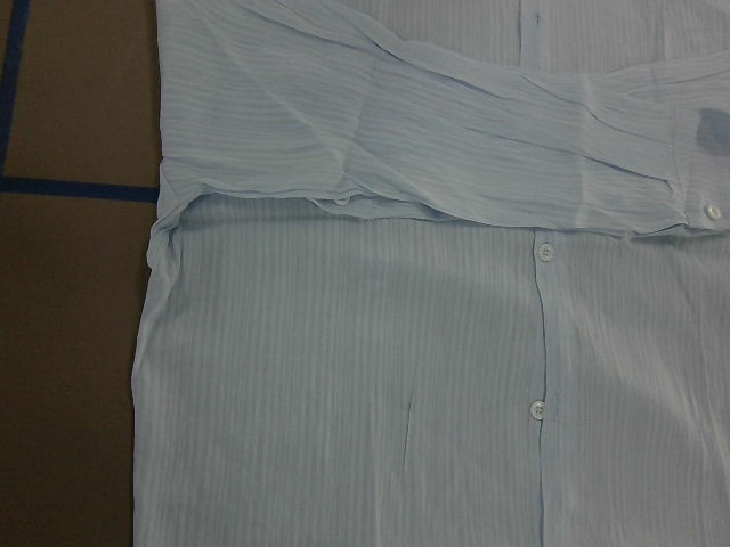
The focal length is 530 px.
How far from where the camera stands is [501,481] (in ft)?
1.16

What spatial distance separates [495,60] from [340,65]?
0.400ft

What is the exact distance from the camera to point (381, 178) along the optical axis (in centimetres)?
36.8

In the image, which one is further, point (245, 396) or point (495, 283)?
point (495, 283)

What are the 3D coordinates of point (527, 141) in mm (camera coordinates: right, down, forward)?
(122, -101, 398)

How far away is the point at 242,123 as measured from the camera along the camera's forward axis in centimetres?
36.1

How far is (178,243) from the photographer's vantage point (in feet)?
1.11

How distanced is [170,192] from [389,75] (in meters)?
0.18

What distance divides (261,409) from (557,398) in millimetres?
201

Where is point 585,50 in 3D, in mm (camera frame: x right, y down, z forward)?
(176, -181, 424)

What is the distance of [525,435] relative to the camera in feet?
1.18

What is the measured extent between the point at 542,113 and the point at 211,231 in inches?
10.26

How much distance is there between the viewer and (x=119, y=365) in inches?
12.71

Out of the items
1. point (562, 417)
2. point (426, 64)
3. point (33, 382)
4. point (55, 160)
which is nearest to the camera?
point (33, 382)

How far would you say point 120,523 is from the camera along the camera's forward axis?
310 mm

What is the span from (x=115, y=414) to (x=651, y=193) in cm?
40.9

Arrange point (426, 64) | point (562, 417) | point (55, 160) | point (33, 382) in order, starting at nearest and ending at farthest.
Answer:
point (33, 382) < point (55, 160) < point (562, 417) < point (426, 64)

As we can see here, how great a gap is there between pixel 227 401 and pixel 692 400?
332 millimetres

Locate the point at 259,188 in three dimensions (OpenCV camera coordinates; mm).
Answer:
(-71, -59, 355)

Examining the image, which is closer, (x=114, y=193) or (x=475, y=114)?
(x=114, y=193)

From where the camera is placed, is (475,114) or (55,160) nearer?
(55,160)

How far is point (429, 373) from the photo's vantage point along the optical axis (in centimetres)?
35.6

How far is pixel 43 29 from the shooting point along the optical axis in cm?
34.7
